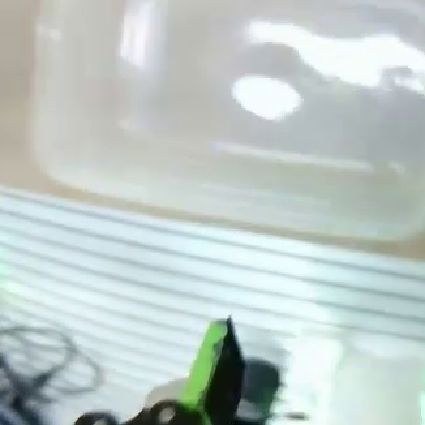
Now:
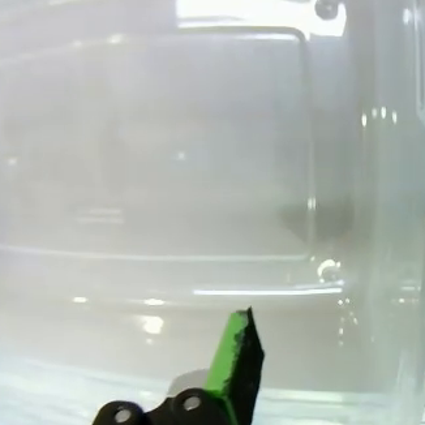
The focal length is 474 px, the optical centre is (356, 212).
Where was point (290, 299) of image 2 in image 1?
[366, 174]
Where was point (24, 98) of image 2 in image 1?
[228, 25]
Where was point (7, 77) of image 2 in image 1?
[219, 11]
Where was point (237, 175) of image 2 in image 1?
[355, 93]
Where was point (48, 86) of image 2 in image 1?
[249, 22]
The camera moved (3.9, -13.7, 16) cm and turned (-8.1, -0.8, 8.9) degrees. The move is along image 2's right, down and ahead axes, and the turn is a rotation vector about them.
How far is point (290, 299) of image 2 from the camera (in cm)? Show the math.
In image 1: (366, 174)
Lens distortion: small
Corrected for the turn = (366, 174) rotated by (8.1, 0.8, -8.9) degrees = (361, 104)
Parallax in y = 104 - 299 = -195 px
Pixels from centre = 104 - 212 = -108 px
Depth = (focal length * move down - pixels from centre * move ahead) / parallax = (474 * (-13.7) - (-108) * 16) / (-195) = (-6493.8 - (-1728)) / (-195) = -4765.8 / (-195) = 24.4 cm
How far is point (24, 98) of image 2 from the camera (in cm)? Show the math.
In image 1: (228, 25)
Lens distortion: too large to triangulate
Depth by eye: about 20.1 cm
